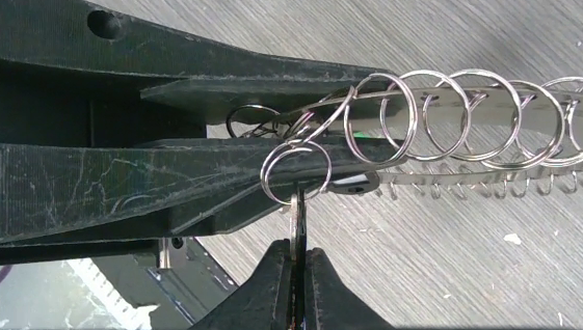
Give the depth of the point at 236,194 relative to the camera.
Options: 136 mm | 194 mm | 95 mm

136 mm

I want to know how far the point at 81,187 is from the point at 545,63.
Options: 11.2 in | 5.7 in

11.2 in

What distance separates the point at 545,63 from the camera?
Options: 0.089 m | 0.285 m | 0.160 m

0.285 m

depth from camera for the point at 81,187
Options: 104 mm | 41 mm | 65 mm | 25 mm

104 mm

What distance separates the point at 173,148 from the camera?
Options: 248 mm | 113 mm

113 mm

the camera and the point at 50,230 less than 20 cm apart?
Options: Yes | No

Yes

